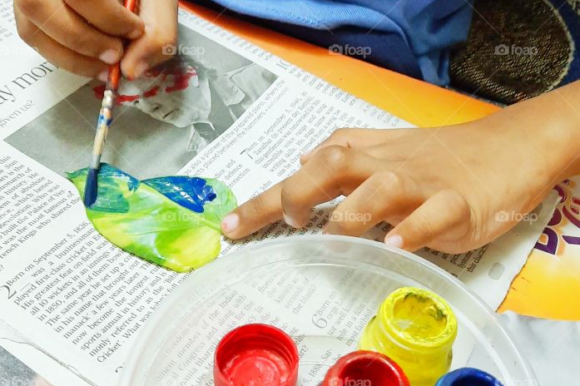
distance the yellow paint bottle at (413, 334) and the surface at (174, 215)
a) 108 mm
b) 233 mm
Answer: a
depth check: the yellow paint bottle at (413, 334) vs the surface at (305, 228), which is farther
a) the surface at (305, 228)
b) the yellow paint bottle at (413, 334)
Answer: a
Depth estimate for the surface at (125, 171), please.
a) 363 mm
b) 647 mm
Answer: a
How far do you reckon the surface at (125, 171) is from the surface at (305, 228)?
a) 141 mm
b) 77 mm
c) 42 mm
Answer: b
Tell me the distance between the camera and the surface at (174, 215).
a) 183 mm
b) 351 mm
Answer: b
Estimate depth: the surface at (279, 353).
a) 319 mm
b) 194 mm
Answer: a
